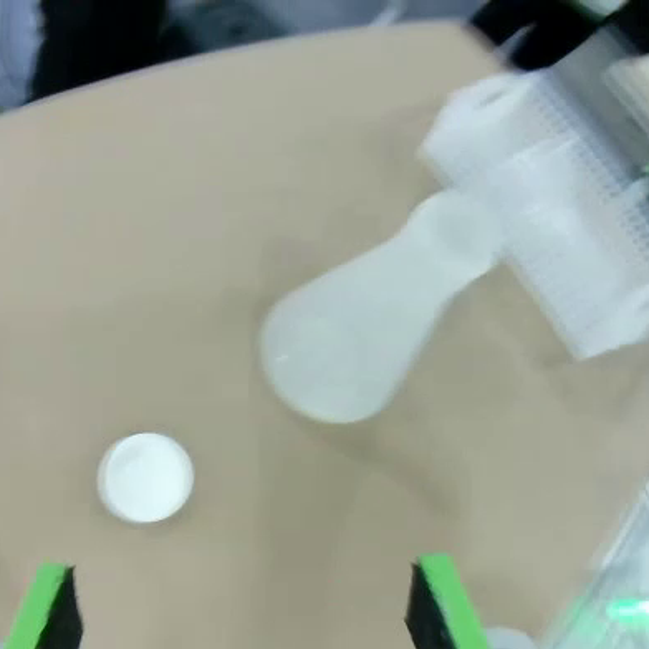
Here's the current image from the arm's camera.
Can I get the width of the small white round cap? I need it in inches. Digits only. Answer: 2.3
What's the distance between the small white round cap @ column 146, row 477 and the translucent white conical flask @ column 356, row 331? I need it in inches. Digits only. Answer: 6.5
